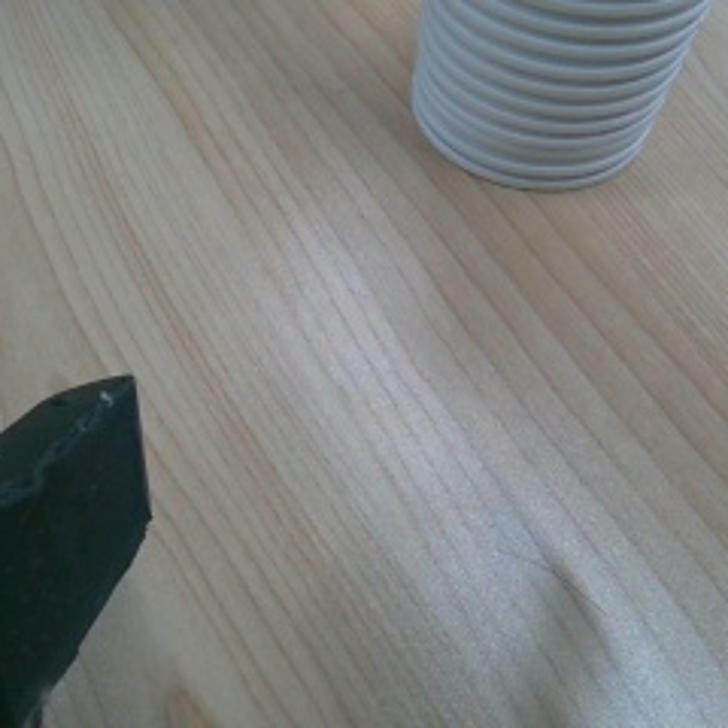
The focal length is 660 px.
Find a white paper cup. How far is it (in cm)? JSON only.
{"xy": [544, 74], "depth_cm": 15.6}
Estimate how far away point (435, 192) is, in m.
0.186
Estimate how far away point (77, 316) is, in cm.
16.1
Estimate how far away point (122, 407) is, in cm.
8.4
